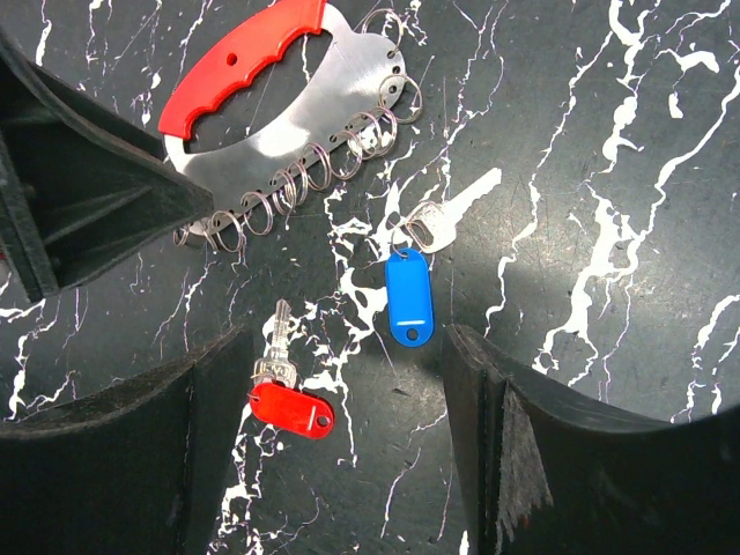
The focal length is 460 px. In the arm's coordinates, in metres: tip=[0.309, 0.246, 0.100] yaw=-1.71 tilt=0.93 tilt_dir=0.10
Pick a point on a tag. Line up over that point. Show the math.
Tag: at (407, 272)
Spot straight below the gripper: (399, 317)
Offset right in the image ~ 0.005 m
Offset up in the image ~ 0.023 m
Image right, in the arm's axes = (cos(yaw), sin(yaw)) = (cos(-1.71), sin(-1.71)) = (-0.139, -0.990)
Image up, in the arm's axes = (-sin(yaw), cos(yaw)) = (0.990, -0.139)
Move = offset right * image right + offset up * image up = 0.005 * (-0.139, -0.990) + 0.023 * (0.990, -0.139) = (0.022, -0.008) m
Goal = tip + move = (0.309, 0.246) + (0.022, -0.008) = (0.331, 0.238) m
Length of the move = sqrt(0.022**2 + (-0.008)**2) = 0.023 m
Already lined up (within 0.02 m)? 0.023 >= 0.02, so no
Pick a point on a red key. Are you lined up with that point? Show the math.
Red key: at (294, 411)
Spot straight below the gripper: (399, 317)
Offset right in the image ~ -0.057 m
Offset up in the image ~ -0.051 m
Image right, in the arm's axes = (cos(yaw), sin(yaw)) = (cos(-1.71), sin(-1.71)) = (-0.139, -0.990)
Image up, in the arm's axes = (-sin(yaw), cos(yaw)) = (0.990, -0.139)
Move = offset right * image right + offset up * image up = -0.057 * (-0.139, -0.990) + (-0.051) * (0.990, -0.139) = (-0.043, 0.064) m
Goal = tip + move = (0.309, 0.246) + (-0.043, 0.064) = (0.266, 0.310) m
Length of the move = sqrt((-0.043)**2 + 0.064**2) = 0.077 m
Lined up (within 0.02 m)? 0.077 >= 0.02, so no
